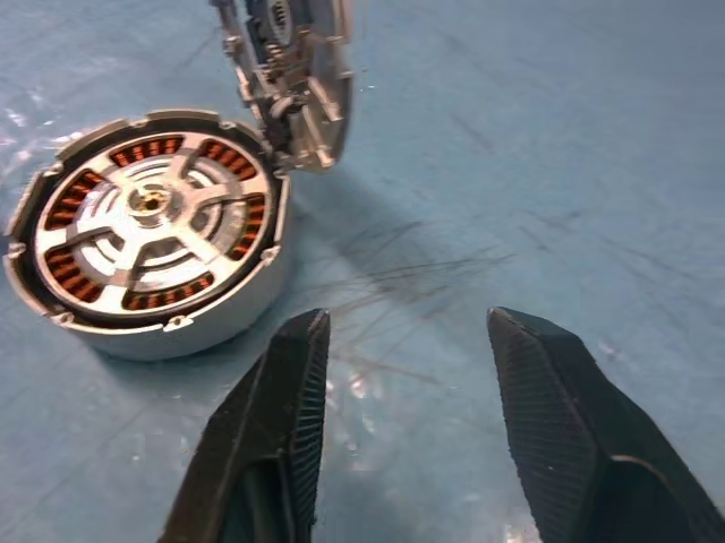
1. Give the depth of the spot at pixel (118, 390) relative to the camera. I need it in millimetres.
about 156 mm
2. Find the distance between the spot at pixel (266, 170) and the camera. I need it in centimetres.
about 16.7 cm
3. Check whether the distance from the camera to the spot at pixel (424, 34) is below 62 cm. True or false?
true
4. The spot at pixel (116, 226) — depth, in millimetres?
about 156 mm
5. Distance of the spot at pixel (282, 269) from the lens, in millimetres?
about 158 mm
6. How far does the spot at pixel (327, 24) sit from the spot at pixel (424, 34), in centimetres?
about 15.9 cm
